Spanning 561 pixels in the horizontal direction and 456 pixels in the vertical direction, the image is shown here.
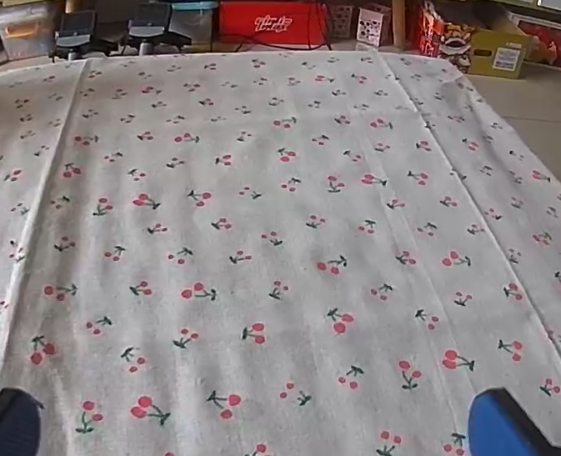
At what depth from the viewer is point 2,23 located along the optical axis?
43.40 inches

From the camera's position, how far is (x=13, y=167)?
0.343 m

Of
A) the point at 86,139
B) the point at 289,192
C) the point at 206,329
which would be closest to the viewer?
the point at 206,329

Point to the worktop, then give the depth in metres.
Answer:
(241, 243), 0.307 metres

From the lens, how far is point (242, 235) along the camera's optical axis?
12.31 inches

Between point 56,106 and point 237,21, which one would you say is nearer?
point 56,106

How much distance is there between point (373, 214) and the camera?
1.097ft

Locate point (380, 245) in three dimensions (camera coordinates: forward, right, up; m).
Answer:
(0.315, 0.062, -0.011)

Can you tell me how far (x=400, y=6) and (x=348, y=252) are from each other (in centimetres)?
115.6

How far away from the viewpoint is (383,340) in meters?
0.261

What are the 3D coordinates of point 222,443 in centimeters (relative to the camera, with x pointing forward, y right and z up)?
(21.4, -2.5, -9.6)

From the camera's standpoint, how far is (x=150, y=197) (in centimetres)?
33.5

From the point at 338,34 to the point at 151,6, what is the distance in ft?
1.683

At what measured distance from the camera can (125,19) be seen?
116.2cm

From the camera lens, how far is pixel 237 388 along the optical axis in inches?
9.31

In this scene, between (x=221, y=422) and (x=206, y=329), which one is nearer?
(x=221, y=422)

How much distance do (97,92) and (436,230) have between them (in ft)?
1.011

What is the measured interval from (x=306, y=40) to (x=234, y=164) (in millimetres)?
1042
